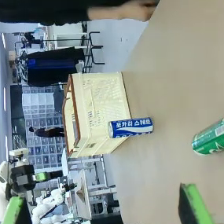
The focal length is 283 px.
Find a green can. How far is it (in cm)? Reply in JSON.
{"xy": [221, 134], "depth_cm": 46.0}
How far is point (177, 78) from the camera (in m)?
0.70
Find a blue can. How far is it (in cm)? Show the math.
Position in the image: (129, 128)
Opposite edges: (109, 130), (152, 124)
Span in the image = sqrt((152 - 109)**2 + (130 - 124)**2) = 43 px
Real span ~ 13.3 cm
Depth = focal length * real span / span in the image = 283 * 13.3 / 43 = 87.5 cm
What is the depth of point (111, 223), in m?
2.90
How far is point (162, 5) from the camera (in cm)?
72.6
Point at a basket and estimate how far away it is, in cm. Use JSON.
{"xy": [97, 104], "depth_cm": 103.4}
